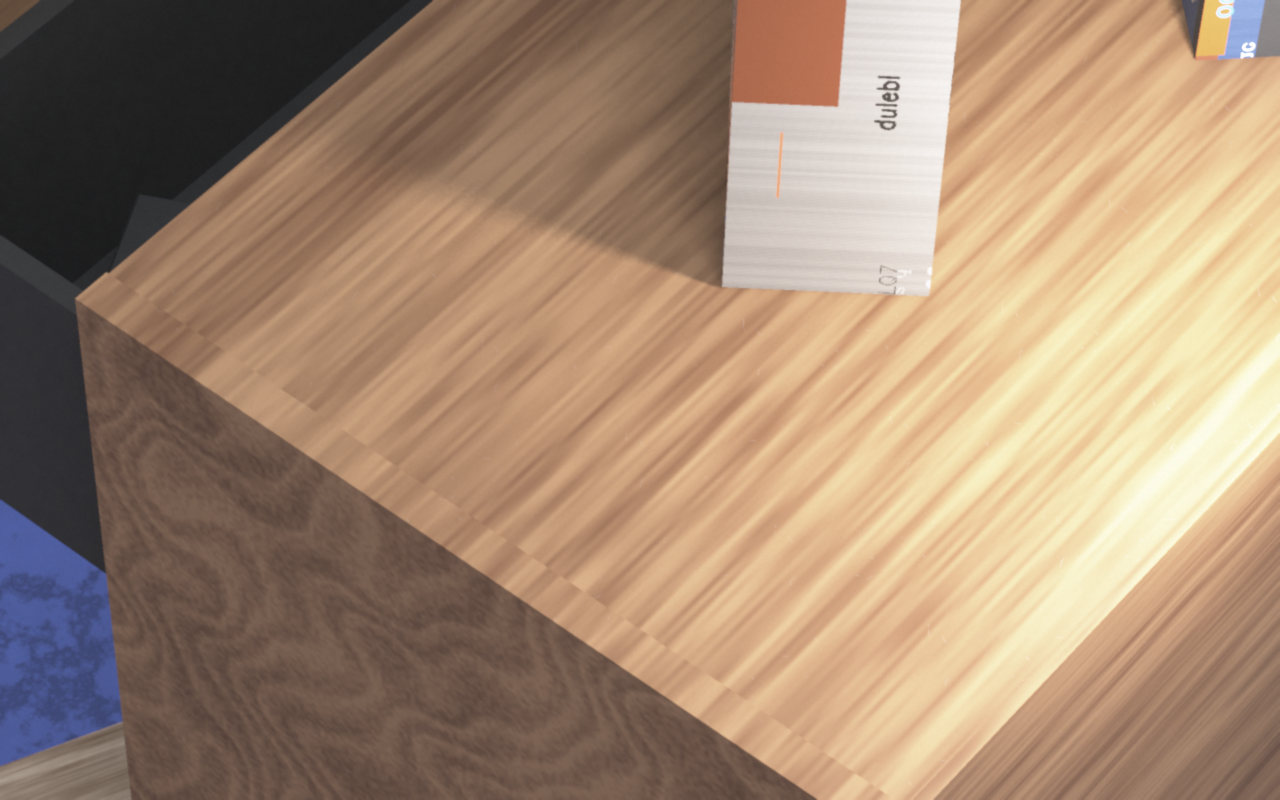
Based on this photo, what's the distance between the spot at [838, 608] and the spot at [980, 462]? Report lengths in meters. 0.06 metres.
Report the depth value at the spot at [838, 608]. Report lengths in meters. 1.24 metres.
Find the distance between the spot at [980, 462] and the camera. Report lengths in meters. 1.27 metres.
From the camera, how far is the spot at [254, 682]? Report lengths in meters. 1.38 metres.
